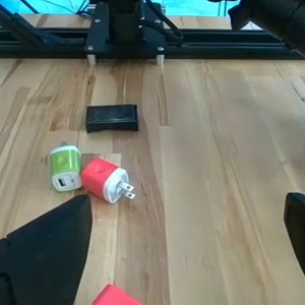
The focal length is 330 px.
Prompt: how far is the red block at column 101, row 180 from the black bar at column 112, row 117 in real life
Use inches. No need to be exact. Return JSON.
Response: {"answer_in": 4}

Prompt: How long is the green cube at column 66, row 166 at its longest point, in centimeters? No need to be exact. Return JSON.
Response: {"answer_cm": 5}

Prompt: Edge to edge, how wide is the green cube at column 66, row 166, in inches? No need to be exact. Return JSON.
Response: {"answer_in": 1}

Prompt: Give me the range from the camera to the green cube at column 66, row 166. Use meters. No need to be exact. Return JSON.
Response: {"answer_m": 0.31}

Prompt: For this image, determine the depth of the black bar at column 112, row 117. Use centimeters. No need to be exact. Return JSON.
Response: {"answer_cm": 39}

